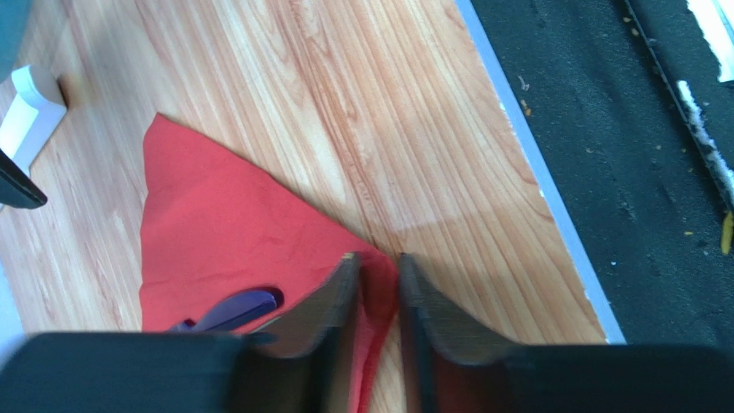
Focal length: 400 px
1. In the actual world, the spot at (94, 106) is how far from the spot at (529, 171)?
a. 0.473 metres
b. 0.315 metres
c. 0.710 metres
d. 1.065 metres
b
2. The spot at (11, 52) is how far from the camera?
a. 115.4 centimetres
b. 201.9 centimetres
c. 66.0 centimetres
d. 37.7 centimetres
d
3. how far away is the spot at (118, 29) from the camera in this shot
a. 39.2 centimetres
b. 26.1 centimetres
b
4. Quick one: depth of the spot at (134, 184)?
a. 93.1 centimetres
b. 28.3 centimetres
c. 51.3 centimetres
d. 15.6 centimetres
b
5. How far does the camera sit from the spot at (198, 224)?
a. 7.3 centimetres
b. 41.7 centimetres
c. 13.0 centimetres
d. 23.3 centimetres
d
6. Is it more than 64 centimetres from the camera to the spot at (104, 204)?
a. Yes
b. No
b
